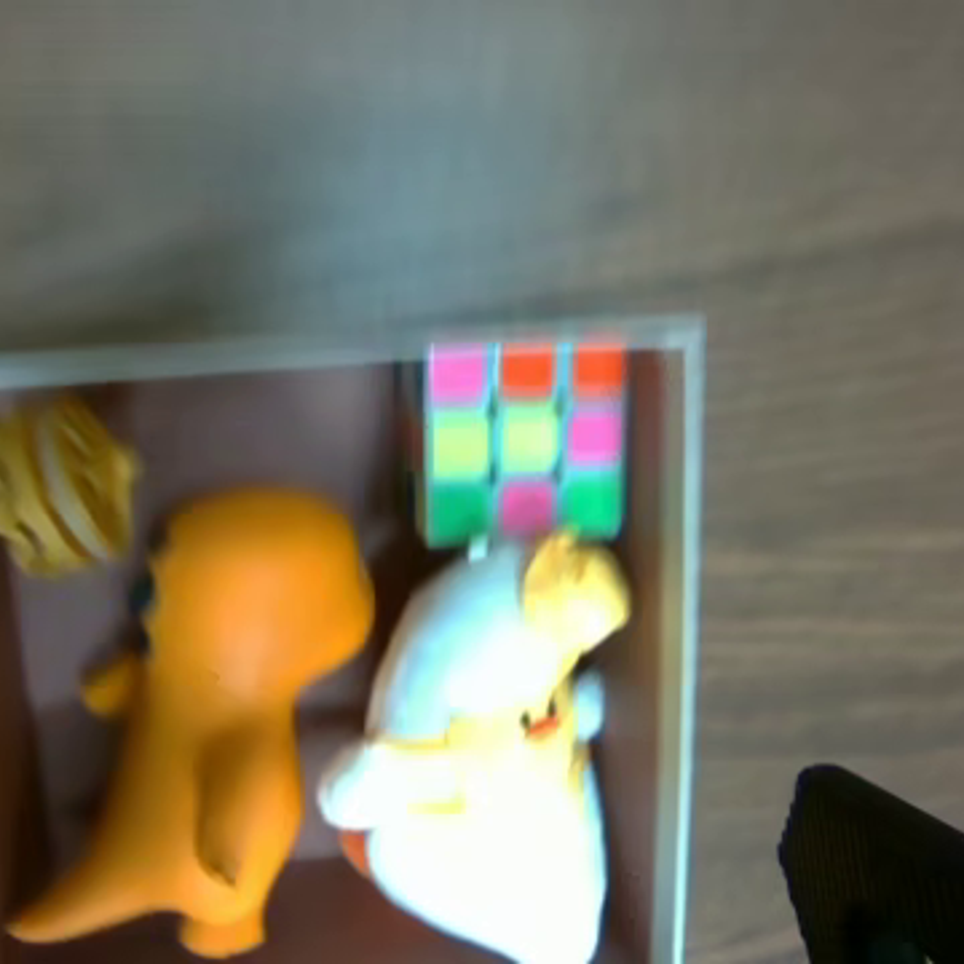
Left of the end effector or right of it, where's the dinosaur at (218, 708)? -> Left
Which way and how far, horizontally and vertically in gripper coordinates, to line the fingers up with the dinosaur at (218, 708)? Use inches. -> Left 1.6 inches; down 3.5 inches
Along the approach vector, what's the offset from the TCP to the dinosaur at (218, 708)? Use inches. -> Around 4.6 inches
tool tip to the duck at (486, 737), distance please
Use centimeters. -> Around 14.4 centimeters
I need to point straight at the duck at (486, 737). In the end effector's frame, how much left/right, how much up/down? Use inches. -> Right 1.3 inches; down 3.5 inches
